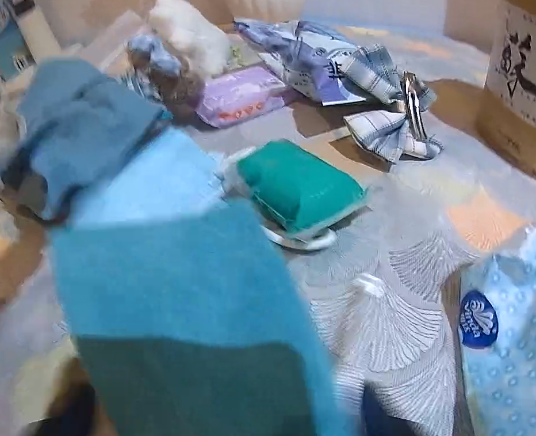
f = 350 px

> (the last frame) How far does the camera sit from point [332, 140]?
8.6 in
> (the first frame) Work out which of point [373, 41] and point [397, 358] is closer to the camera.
point [397, 358]
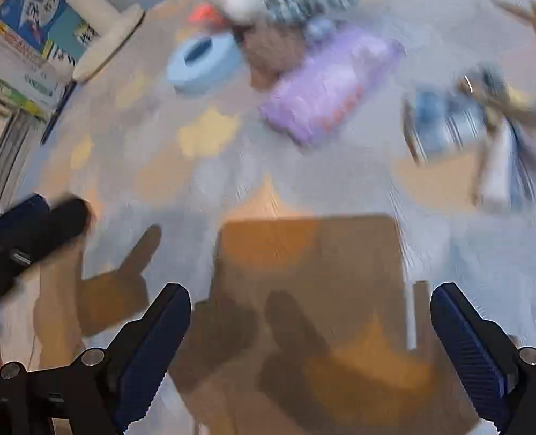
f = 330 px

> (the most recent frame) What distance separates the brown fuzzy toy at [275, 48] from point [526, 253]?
6.3 in
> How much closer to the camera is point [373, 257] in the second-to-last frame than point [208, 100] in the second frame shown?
3.1 in
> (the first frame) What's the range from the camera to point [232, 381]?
4.3 in
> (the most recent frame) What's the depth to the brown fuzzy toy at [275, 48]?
6.4 in
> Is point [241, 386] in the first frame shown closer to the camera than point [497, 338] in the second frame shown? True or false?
false
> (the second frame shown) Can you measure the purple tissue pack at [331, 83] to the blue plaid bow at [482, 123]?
3.2 in
